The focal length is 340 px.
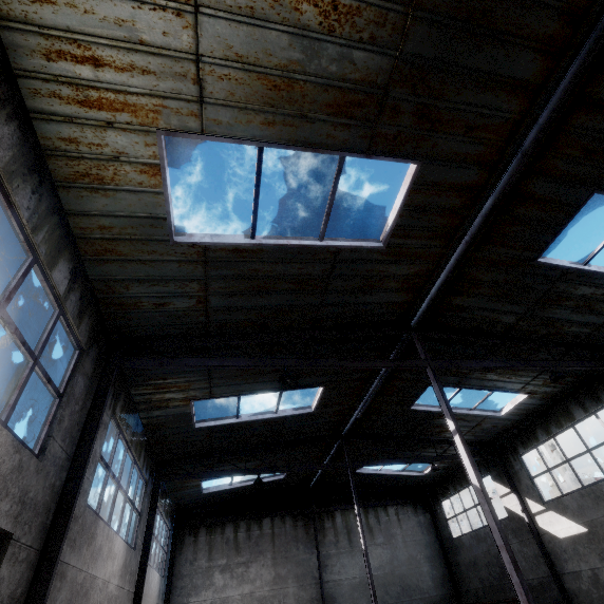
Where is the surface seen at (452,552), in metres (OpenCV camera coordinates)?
(9.02, 14.99, 19.37)

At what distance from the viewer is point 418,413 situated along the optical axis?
47.0ft

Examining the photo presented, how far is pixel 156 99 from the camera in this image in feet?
15.7

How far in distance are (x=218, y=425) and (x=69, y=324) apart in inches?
294

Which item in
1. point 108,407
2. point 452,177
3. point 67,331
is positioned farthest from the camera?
point 108,407

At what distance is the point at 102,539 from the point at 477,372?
39.9ft

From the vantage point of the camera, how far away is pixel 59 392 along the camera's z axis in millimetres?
5778

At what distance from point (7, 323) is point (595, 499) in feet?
58.5

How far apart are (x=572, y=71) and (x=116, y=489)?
43.6 ft

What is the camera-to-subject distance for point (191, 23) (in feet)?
14.1

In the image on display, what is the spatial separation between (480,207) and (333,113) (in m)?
4.08

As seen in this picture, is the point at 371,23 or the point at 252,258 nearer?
the point at 371,23

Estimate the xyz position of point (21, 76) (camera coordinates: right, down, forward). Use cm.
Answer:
(-341, -274, 436)

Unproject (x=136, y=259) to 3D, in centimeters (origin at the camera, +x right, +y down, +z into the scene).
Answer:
(-310, -80, 656)

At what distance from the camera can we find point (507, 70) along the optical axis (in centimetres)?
537

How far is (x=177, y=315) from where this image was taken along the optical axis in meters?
7.85

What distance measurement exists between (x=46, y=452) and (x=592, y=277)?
12610mm

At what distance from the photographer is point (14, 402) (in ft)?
15.1

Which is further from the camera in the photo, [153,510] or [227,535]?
[227,535]

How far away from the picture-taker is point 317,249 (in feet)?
23.9

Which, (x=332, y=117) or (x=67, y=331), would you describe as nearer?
(x=332, y=117)

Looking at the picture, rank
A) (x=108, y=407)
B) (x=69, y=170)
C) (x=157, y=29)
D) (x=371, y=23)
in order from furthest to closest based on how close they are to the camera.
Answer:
(x=108, y=407) → (x=69, y=170) → (x=371, y=23) → (x=157, y=29)

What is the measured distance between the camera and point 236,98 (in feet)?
16.2
